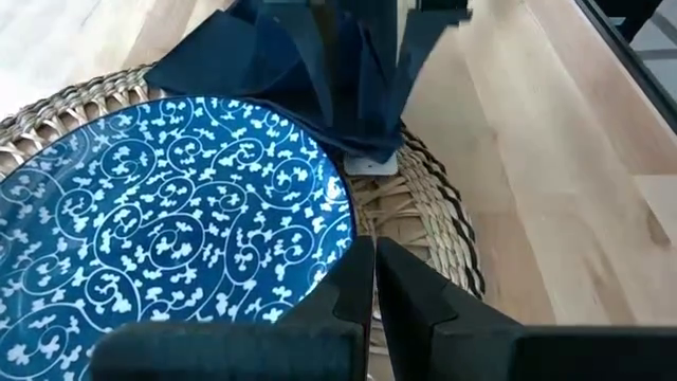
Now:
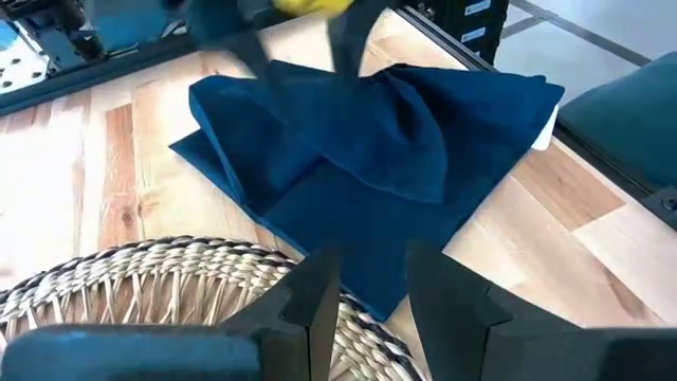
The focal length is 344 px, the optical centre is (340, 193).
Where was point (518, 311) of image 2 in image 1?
on the gripper
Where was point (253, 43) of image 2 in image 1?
moved
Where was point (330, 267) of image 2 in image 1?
on the gripper
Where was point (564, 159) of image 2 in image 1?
[656, 129]
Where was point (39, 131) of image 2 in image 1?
out of view
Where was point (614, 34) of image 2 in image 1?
out of view
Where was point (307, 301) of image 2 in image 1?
on the gripper
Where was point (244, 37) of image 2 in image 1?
moved
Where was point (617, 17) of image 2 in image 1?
out of view
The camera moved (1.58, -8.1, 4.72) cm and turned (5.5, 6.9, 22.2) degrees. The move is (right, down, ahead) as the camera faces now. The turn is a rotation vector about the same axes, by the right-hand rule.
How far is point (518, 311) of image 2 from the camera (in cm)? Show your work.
Match in image 1: it moves with the camera, so can't triangulate
Depth by eye ≈ 6.2 cm
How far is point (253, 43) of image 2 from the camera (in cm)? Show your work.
Match in image 1: it moved, so can't triangulate
Depth by eye ≈ 17.8 cm
